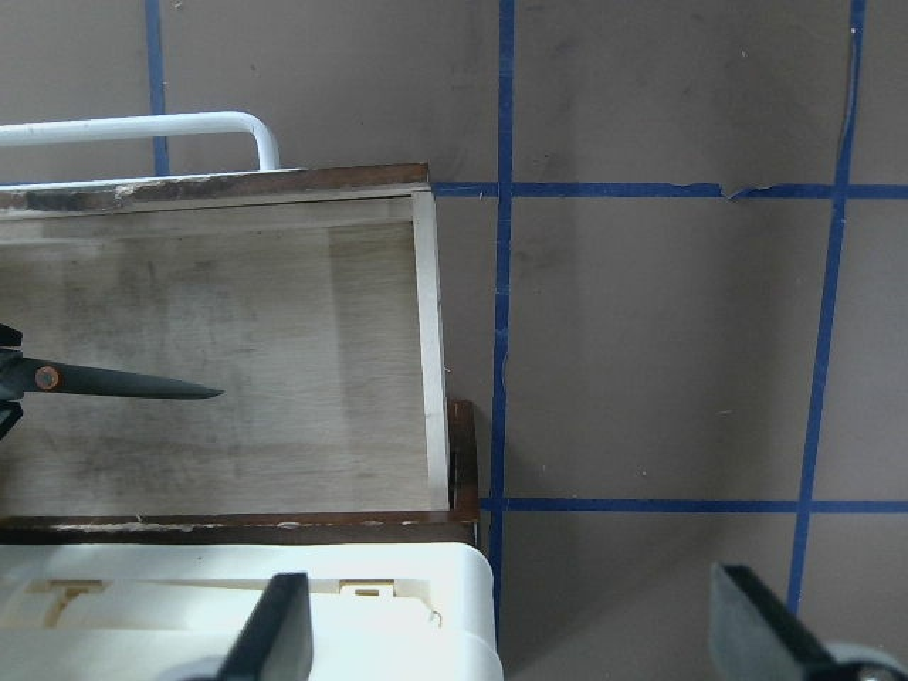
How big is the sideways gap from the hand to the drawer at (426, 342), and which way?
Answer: Left by 2.8 centimeters.
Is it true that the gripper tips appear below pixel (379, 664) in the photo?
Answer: No.
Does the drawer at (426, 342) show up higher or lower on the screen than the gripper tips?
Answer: Higher.
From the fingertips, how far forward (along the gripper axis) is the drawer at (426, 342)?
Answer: 16.7 centimeters.
